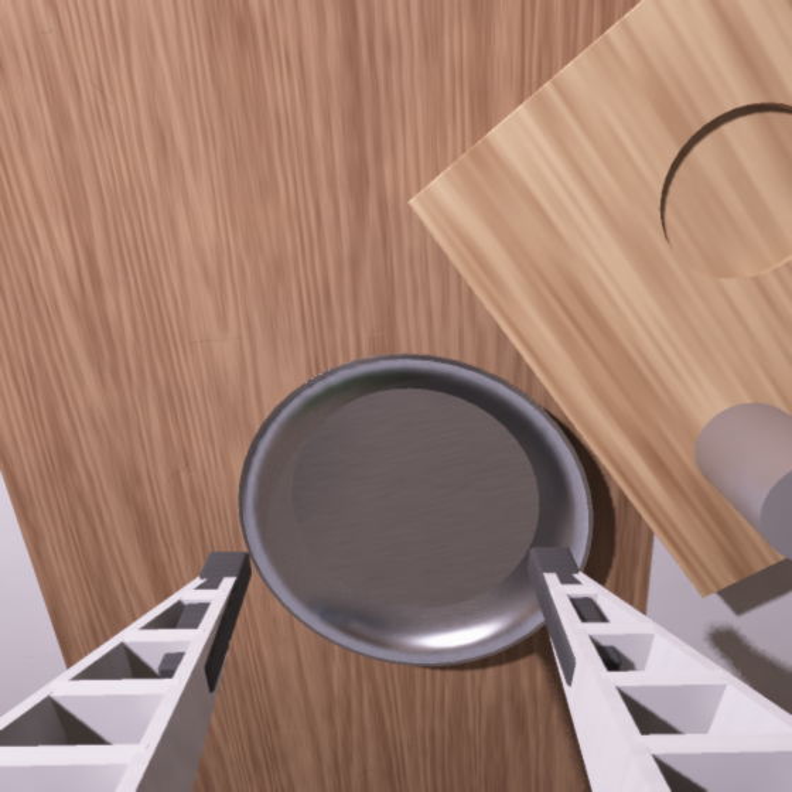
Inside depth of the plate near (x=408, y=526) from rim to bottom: 2 centimeters
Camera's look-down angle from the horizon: 70 degrees
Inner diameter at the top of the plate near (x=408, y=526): 16 centimeters
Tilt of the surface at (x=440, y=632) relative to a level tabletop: 35 degrees
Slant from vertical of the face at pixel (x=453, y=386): 65 degrees
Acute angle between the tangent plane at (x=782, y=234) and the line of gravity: 90 degrees
